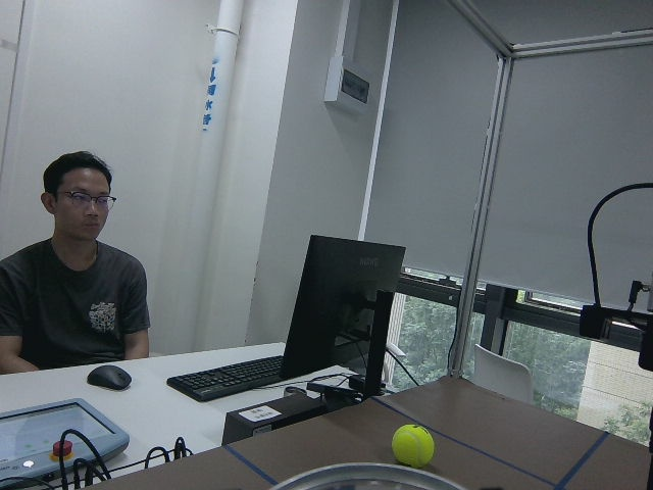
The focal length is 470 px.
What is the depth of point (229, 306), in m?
2.453
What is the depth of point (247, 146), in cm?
244.9
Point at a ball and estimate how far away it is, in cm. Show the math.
Location: (413, 446)
Edge pixels: (392, 446), (434, 446)
Size in pixels = 434 - 392 = 42 px
True size ≈ 6.8 cm
Depth = focal length * true size / size in pixels = 470 * 6.8 / 42 = 76.1 cm
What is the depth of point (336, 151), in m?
2.698
